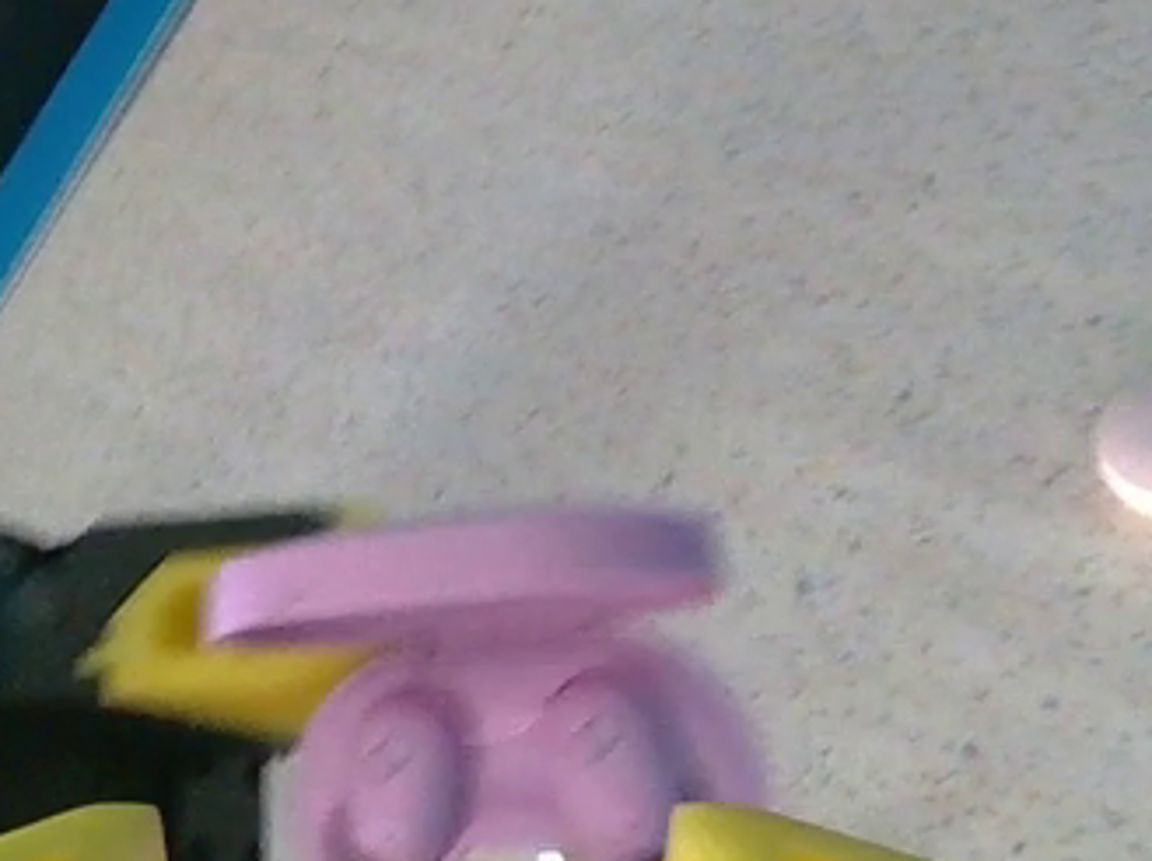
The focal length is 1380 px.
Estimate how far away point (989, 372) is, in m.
0.449
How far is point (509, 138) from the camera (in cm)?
60.3
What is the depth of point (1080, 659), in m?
0.400
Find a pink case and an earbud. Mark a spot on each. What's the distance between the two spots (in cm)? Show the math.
Pink case: pixel (439, 582), depth: about 14.0 cm
Earbud: pixel (618, 775), depth: about 15.6 cm
Offset in the image plane: about 3.2 cm
Depth offset = 15.6 - 14.0 = 1.6 cm
Total distance = sqrt(offset in the image plane^2 + depth offset^2) = sqrt(3.2^2 + 1.6^2) = 3.6 cm
